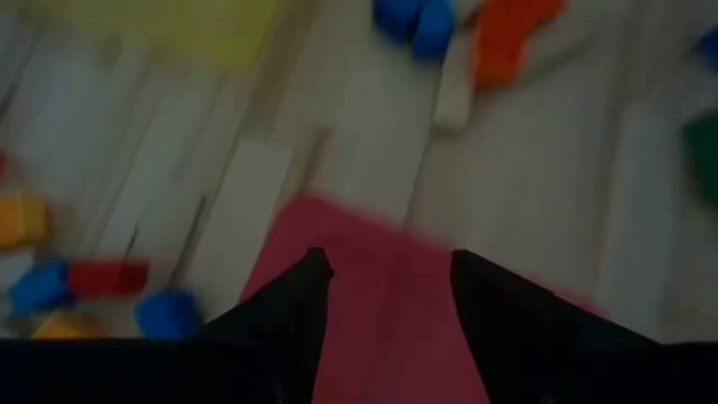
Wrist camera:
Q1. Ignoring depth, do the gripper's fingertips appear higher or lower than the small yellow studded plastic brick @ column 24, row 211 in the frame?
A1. In the frame, the gripper's fingertips appear lower than the small yellow studded plastic brick @ column 24, row 211.

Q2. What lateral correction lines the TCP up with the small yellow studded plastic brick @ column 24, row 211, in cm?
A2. Roughly 24.2 cm to the left.

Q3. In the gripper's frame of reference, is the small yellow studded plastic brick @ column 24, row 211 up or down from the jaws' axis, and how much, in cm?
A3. Go 3.3 cm down.

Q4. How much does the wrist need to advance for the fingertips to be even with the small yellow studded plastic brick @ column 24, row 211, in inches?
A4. Around 5.2 in to go.

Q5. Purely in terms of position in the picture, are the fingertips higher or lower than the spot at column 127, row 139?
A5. The fingertips are lower in the picture.

